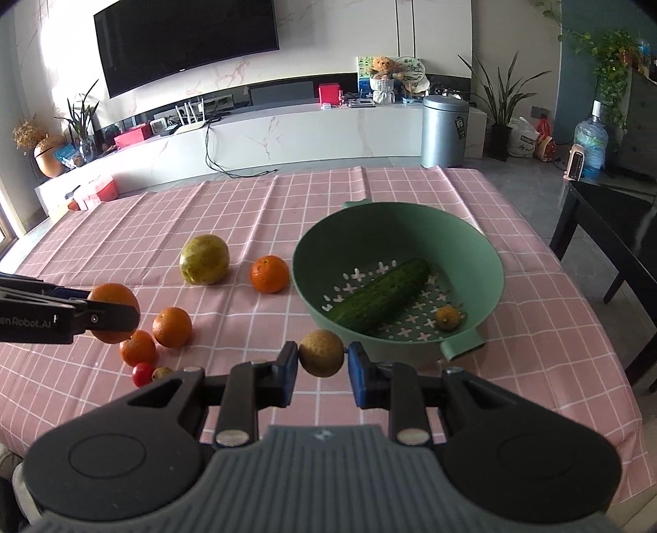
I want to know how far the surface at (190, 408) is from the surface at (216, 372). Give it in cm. ~24.2 centimetres
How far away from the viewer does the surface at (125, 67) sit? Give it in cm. ~133.1 centimetres
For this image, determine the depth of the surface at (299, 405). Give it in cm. ~26.0 centimetres
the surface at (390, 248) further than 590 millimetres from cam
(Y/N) N
